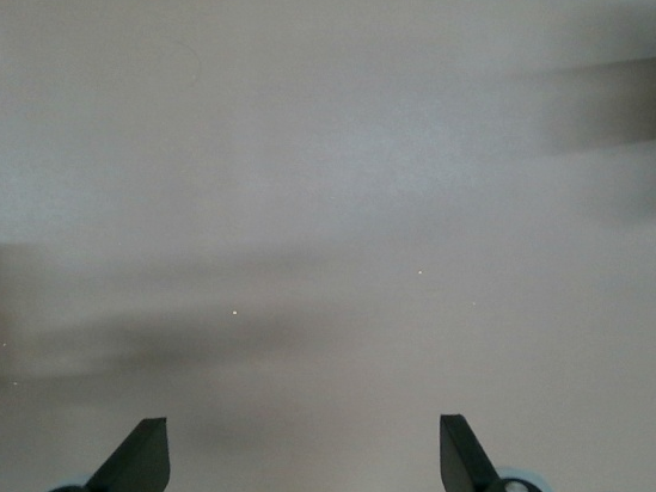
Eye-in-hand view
The surface at (134, 99) has a depth from the camera of 579 millimetres.
distance from the surface at (216, 40) to the surface at (274, 321) is roughly 359 millimetres
Taking depth into account, the surface at (134, 99) and the surface at (614, 19) are 598 millimetres apart.
The z-distance from the camera to the surface at (614, 19) is 559 millimetres.
From the lens, the surface at (172, 196) is about 590 millimetres away.
Along the camera's viewing axis, the surface at (274, 321) is 603 millimetres out.
The range from the camera to the surface at (216, 40) is 571 millimetres.
